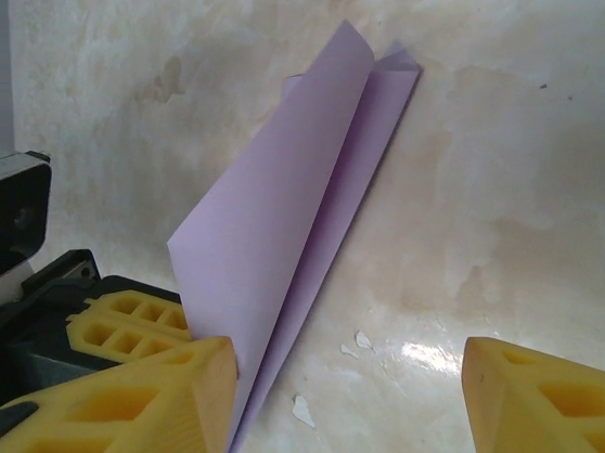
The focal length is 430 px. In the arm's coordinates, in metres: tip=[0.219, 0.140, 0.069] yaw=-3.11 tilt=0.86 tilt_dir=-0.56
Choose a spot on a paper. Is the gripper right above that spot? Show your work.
Paper: at (254, 249)
Spot straight below the gripper: (479, 304)
Offset right in the picture ≈ -0.060 m
Offset up in the picture ≈ 0.017 m
Picture right, in the arm's axes = (cos(yaw), sin(yaw)) = (cos(-3.11), sin(-3.11)) = (-1.000, -0.032)
Picture up, in the arm's axes = (-sin(yaw), cos(yaw)) = (0.032, -1.000)
Move = offset right × picture right + offset up × picture up = -0.060 × (-1.000, -0.032) + 0.017 × (0.032, -1.000) = (0.061, -0.015) m
Goal = tip + move = (0.219, 0.140) + (0.061, -0.015) = (0.280, 0.125) m
Length of the move = √(0.061² + (-0.015)²) = 0.063 m
Lined up (within 0.02 m)? 0.063 ≥ 0.02, so no
